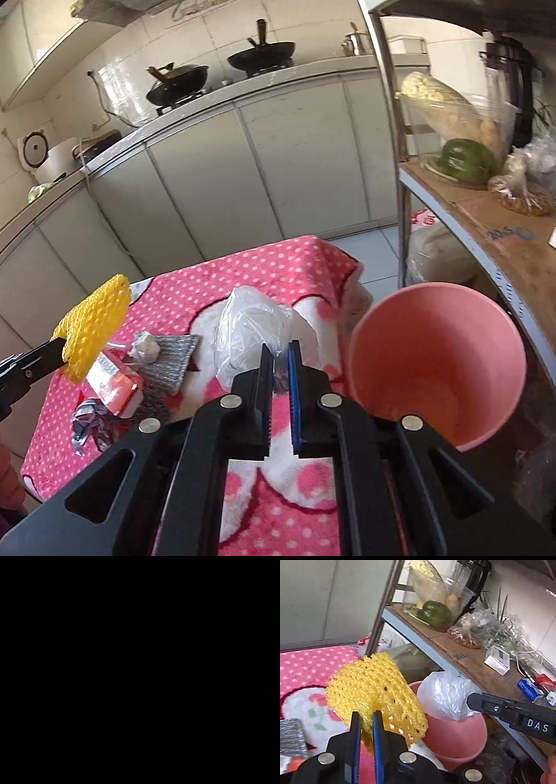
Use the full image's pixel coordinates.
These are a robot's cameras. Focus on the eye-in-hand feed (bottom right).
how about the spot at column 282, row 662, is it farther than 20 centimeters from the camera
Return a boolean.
true
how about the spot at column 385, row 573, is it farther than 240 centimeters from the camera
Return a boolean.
false
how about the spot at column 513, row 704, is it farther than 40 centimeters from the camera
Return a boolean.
false
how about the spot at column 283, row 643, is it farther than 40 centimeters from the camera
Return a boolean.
true
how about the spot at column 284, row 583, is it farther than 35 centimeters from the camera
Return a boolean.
true
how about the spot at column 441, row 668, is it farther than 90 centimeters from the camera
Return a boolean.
false
